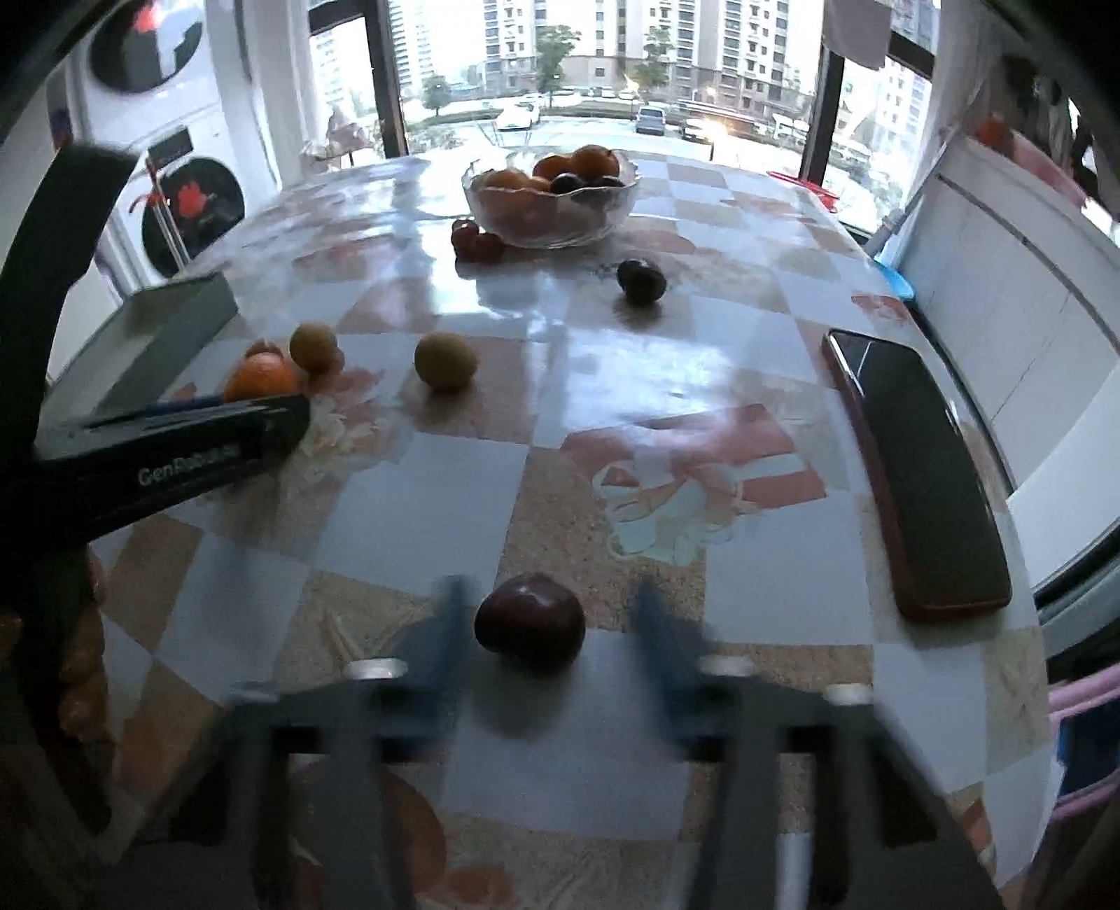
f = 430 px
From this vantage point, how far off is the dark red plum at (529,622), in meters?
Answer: 0.105 meters.
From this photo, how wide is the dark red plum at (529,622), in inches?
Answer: 1.1 inches.
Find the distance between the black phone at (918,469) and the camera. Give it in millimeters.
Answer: 137 millimeters.
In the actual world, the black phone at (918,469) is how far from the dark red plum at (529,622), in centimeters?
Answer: 17.4 centimeters.
